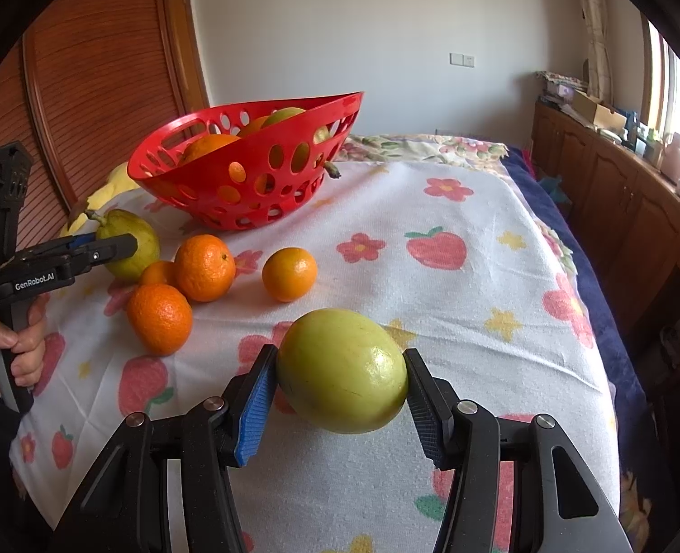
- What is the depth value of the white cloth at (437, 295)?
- 0.170m
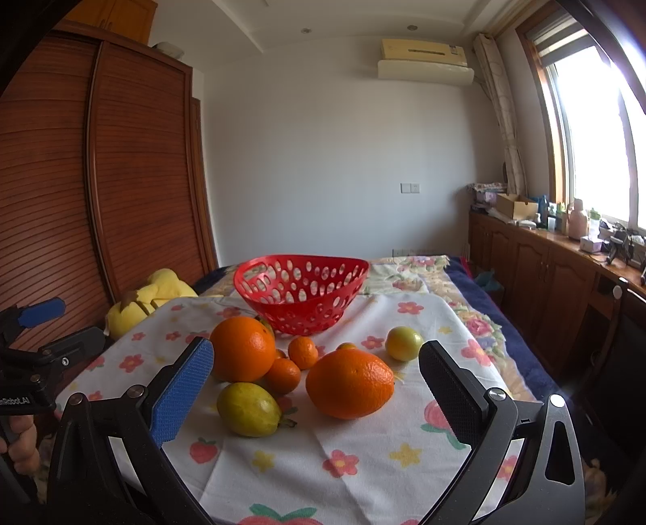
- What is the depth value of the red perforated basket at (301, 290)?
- 0.534m
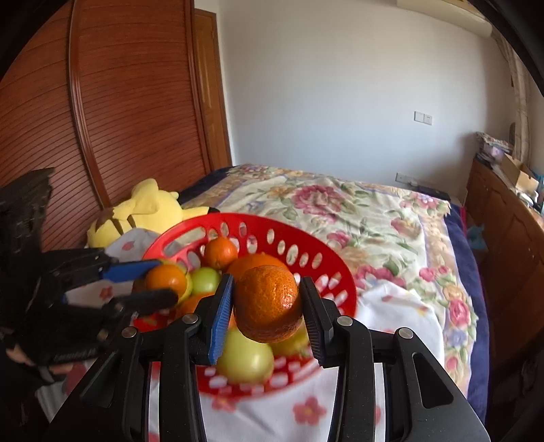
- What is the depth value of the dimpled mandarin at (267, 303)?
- 0.097m
